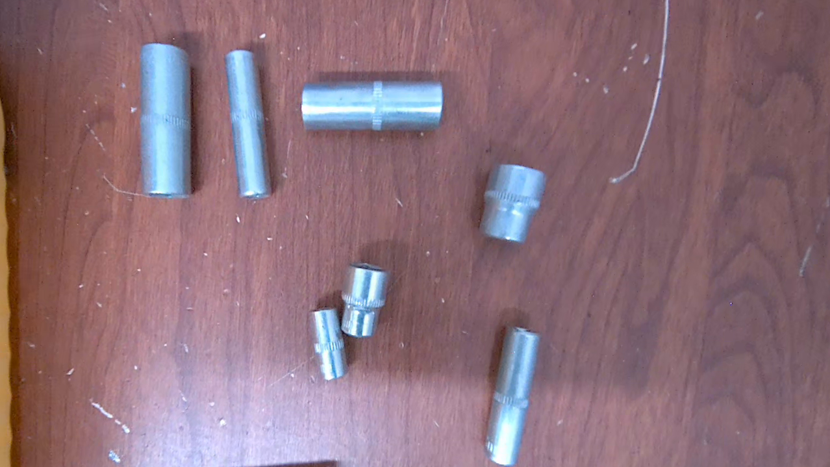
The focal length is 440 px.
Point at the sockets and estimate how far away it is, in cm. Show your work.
Position in the image: (371, 106)
Edges: (301, 105), (442, 105)
Span in pixels = 442 - 301 = 141 px
True span ≈ 4.7 cm
Depth = focal length · true span / span in pixels = 440 · 4.7 / 141 = 14.7 cm
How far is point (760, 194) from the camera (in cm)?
15.2
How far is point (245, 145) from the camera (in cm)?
15.3
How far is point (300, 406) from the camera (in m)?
0.17
